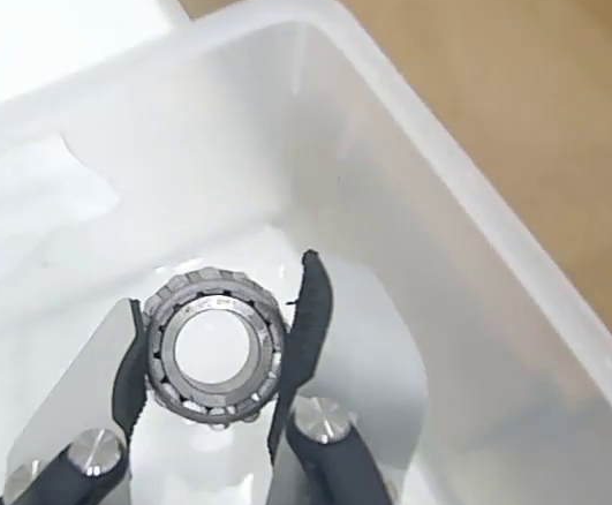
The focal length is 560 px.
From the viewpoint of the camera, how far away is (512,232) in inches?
4.91

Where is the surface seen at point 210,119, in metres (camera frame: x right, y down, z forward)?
(-0.030, -0.041, 0.170)

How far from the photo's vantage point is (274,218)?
8.91 inches

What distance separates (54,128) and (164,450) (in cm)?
11.4

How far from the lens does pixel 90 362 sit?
98 millimetres

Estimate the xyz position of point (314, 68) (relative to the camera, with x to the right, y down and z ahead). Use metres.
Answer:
(0.001, -0.051, 0.162)

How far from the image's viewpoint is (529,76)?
0.271 meters

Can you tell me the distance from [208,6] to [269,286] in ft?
0.415

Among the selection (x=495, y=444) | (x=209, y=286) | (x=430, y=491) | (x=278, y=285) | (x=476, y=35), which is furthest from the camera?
(x=476, y=35)

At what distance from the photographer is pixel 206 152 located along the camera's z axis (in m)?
0.182

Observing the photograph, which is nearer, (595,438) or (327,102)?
(595,438)

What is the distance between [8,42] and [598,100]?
0.285m

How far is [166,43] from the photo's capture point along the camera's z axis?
0.487 feet

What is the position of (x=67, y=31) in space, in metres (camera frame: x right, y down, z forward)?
(-0.125, -0.118, 0.281)

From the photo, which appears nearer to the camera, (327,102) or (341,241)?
(327,102)

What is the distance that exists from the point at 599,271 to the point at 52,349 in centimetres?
21.0

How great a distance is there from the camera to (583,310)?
0.382 ft

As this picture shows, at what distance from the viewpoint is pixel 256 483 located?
0.600 ft

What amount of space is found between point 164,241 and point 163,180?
3.5 centimetres

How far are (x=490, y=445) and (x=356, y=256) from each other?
0.069 metres

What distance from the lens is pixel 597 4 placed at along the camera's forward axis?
0.969 ft

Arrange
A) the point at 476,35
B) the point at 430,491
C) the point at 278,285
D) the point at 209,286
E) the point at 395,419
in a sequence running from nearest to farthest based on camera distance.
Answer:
the point at 395,419
the point at 209,286
the point at 430,491
the point at 278,285
the point at 476,35

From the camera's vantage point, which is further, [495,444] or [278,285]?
[278,285]
